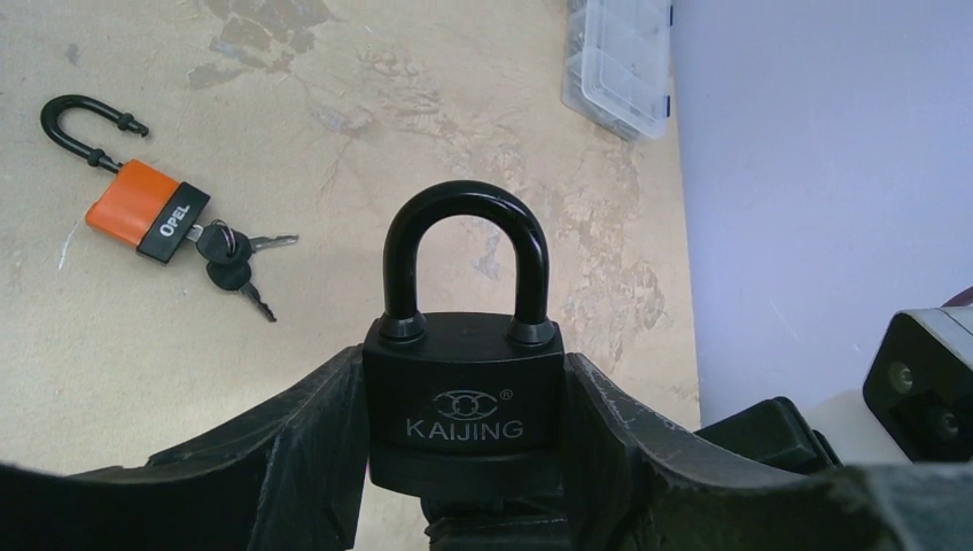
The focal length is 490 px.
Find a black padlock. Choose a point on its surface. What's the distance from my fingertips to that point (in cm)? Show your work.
Where the fingertips would meet: at (467, 360), depth ≈ 14.8 cm
Black padlock: at (464, 367), depth ≈ 12.0 cm
Ahead = object depth − fingertip depth = 12.0 − 14.8 = -2.8 cm
Right of the fingertips ≈ 0.1 cm
Down from the fingertips ≈ -0.3 cm
Distance = √(ahead² + right² + down²) = √((-2.8)² + 0.1² + (-0.3)²) = 2.8 cm
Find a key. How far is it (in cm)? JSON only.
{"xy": [231, 276], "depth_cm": 29.5}
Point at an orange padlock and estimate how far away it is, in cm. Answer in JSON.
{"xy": [147, 211], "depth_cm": 25.9}
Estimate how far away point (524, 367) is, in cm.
12.3
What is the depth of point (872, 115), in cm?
54.2
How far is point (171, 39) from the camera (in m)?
0.29
